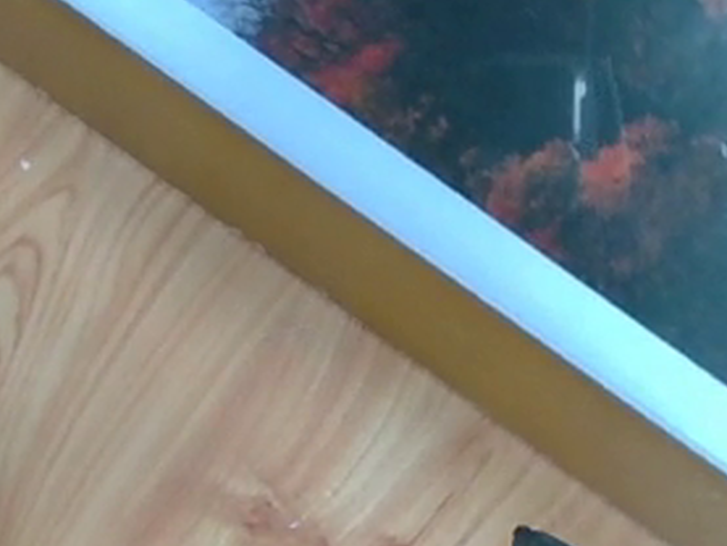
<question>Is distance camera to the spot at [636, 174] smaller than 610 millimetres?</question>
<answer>Yes.</answer>
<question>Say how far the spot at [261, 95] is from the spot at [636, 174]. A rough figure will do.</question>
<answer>About 87 millimetres.</answer>
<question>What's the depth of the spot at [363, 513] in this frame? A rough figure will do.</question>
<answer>About 300 millimetres.</answer>
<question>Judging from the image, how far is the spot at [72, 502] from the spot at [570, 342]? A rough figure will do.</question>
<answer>About 142 millimetres.</answer>
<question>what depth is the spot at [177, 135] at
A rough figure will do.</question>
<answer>About 277 millimetres.</answer>
